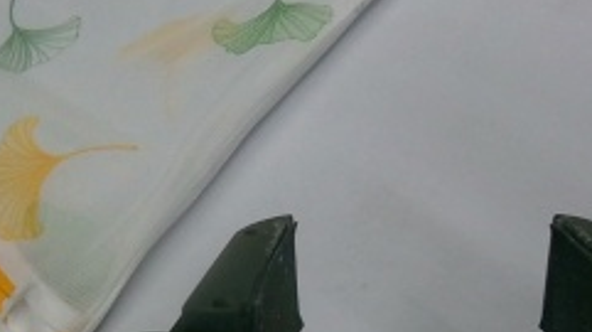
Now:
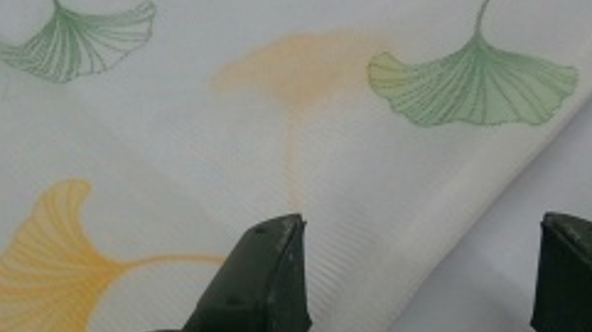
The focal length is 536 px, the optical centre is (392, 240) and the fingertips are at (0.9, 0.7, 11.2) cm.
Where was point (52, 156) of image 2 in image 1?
[15, 111]
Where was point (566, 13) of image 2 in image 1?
out of view
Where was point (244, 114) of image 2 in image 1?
[138, 71]
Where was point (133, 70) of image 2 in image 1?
[67, 58]
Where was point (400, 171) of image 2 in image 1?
[228, 82]
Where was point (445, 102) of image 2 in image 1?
[254, 38]
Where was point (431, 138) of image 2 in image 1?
[245, 59]
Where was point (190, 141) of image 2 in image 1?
[104, 91]
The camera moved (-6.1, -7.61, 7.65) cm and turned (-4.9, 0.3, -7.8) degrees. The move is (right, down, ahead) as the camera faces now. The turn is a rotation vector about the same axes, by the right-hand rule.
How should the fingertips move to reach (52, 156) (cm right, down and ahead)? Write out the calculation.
Same point in image 1: (15, 111)
Lens distortion: small
Corrected for the turn = (15, 111) rotated by (4.9, -0.3, 7.8) degrees = (25, 8)
Shift in y = 8 - 156 = -148 px
Pixels from centre = 8 - 240 = -232 px
Depth = (focal length · move down - pixels from centre · move ahead) / shift = (536 · (-7.61) - (-232) · 7.65) / (-148) = (-4078.96 - (-1774.8)) / (-148) = -2304.16 / (-148) = 15.6 cm
Right of the camera = (x - centre x) · depth / focal length = (52 - 392) · 15.6 / 536 = -9.9 cm
Down from the camera = (y - centre y) · depth / focal length = (156 - 240) · 15.6 / 536 = -2.4 cm
Offset = (right, down, depth) - fingertips = (-9.9, -2.4, 15.6) - (0.9, 0.7, 11.2) = (-10.8, -3.1, 4.4) cm
Is that point where the fingertips would close? no
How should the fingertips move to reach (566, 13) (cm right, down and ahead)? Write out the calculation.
Same point in image 1: out of view, so can't triangulate
Estimated depth ≈ 15.7 cm
Right of the camera = (x - centre x) · depth / focal length = (566 - 392) · 15.7 / 536 = 5.1 cm
Down from the camera = (y - centre y) · depth / focal length = (13 - 240) · 15.7 / 536 = -6.6 cm
Offset = (right, down, depth) - fingertips = (5.1, -6.6, 15.7) - (0.9, 0.7, 11.2) = (4.2, -7.3, 4.5) cm
Is that point where the fingertips would close? no
